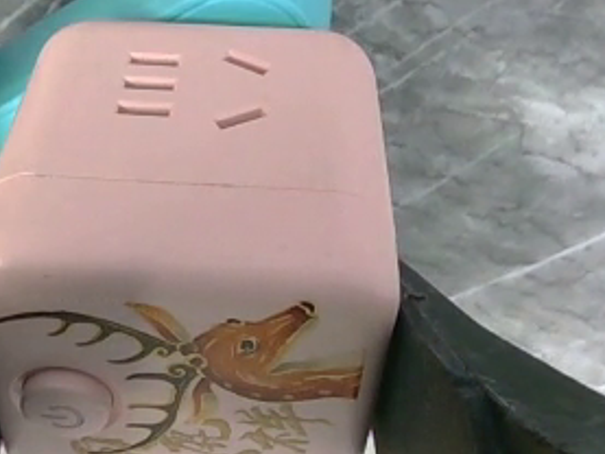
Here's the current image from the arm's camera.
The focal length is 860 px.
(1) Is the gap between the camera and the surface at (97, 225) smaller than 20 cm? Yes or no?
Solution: yes
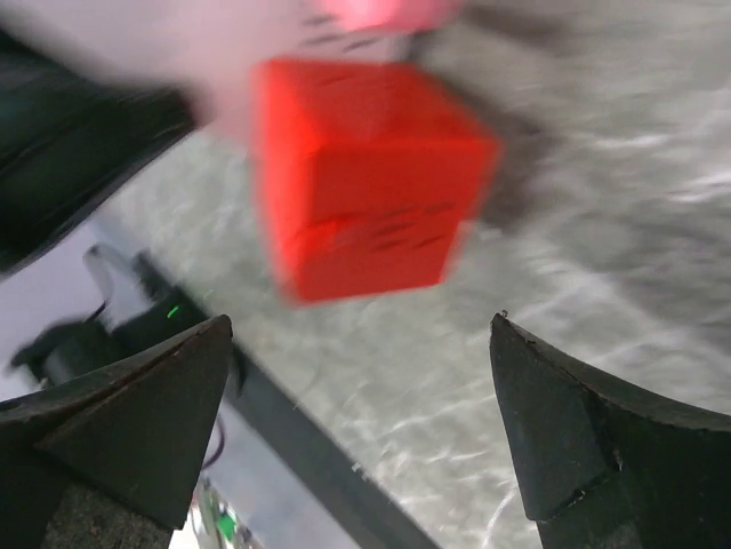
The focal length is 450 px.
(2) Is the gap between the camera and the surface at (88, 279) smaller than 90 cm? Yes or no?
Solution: yes
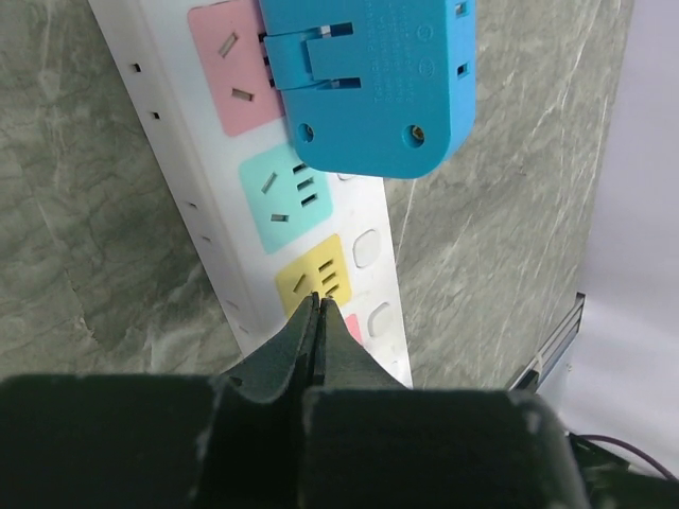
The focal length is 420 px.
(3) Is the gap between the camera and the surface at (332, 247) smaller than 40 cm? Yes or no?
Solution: yes
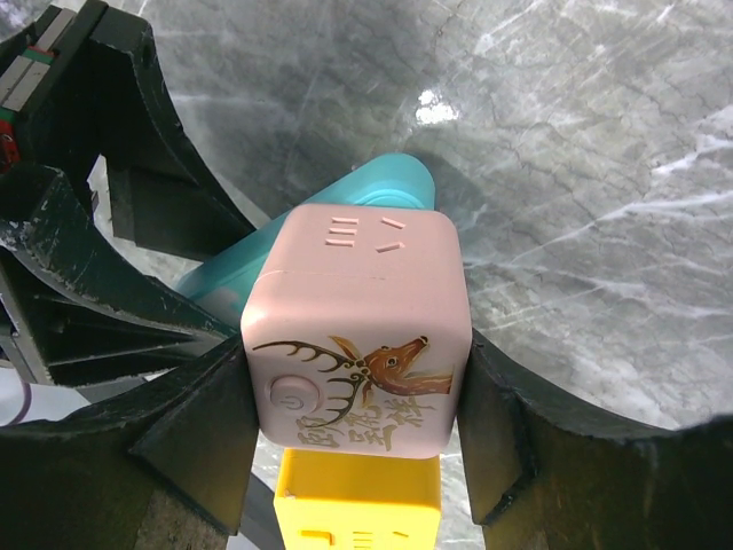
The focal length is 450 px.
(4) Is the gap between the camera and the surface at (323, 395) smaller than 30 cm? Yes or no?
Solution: yes
